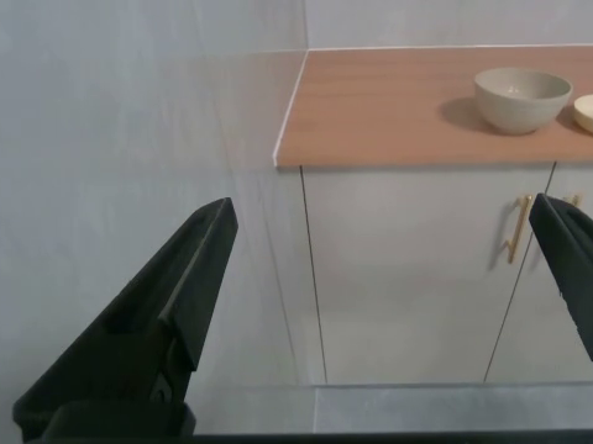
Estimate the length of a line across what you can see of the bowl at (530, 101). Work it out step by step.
True size ≈ 12.2 cm
Endpoints: (476, 101), (566, 101)
Apparent size = 566 - 476 = 90 px
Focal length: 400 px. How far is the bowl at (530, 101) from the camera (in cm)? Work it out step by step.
Depth = focal length · true size / apparent size = 400 · 12.2 / 90 = 54.2 cm
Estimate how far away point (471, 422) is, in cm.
101.1
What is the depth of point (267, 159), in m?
0.525
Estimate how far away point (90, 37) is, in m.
0.183
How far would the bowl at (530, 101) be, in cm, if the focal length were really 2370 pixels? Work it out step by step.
Depth = focal length · true size / apparent size = 2370 · 12.2 / 90 = 321.3 cm
